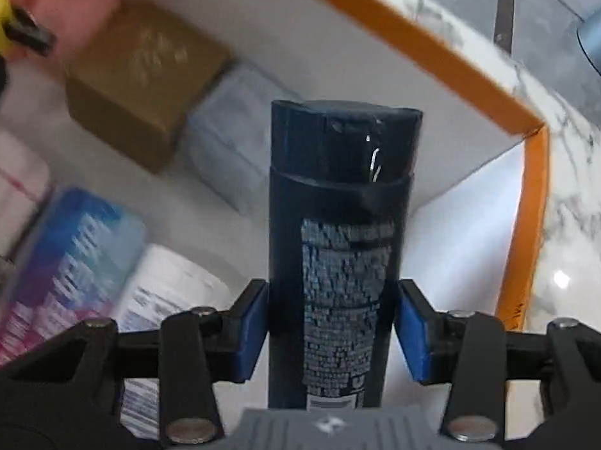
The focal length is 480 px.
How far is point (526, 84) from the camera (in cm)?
39.9
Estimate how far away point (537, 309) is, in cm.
30.1
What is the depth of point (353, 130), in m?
0.105
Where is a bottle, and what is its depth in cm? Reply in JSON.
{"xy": [339, 158], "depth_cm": 10.7}
